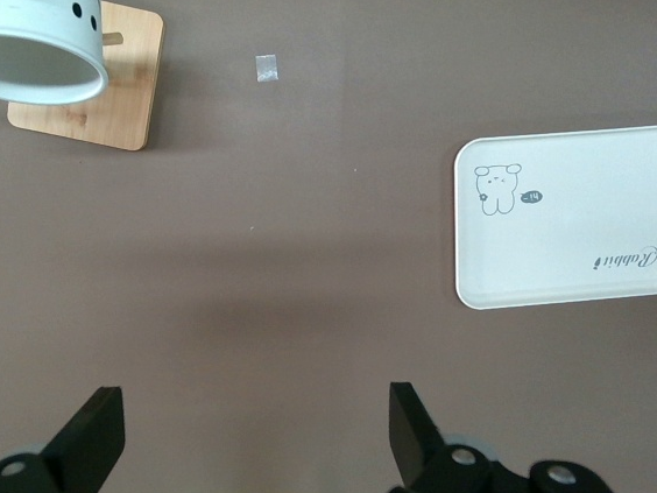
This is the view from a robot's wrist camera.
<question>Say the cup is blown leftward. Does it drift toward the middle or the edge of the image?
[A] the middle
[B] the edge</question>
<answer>[B]</answer>
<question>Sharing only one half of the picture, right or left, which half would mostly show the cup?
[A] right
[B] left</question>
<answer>[B]</answer>
